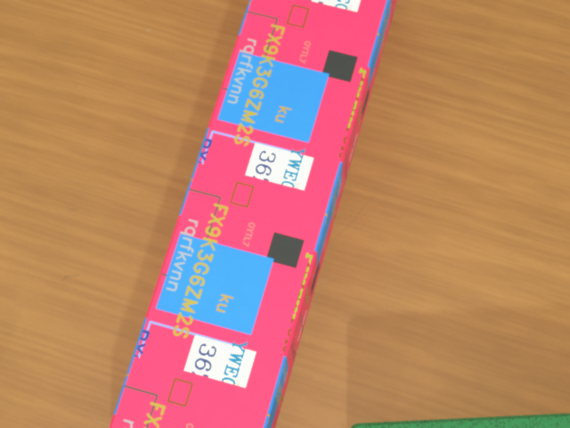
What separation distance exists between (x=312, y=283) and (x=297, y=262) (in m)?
0.018

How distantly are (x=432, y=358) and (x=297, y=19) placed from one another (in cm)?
12.0

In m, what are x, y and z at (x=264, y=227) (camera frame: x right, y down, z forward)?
(-0.006, 0.004, 0.353)

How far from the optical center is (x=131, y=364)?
0.342 metres

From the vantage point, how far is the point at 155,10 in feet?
1.368

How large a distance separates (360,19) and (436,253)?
0.082 m

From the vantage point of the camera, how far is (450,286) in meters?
0.382

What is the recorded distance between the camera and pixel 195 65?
410 millimetres

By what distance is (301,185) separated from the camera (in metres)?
0.357

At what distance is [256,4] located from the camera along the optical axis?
1.237ft

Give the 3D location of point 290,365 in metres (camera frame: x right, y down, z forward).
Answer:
(0.002, 0.048, 0.365)

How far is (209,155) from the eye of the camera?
1.185ft

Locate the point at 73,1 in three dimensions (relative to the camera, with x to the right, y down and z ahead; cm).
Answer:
(-7.8, -7.8, 41.9)

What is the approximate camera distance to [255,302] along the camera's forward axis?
1.136 feet

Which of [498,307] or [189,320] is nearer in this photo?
[189,320]

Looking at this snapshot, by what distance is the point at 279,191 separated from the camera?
0.357 metres

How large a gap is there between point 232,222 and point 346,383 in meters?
0.067

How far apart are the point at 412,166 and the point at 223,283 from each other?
87 millimetres

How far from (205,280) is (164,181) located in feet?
0.196

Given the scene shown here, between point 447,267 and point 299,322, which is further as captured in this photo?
point 447,267
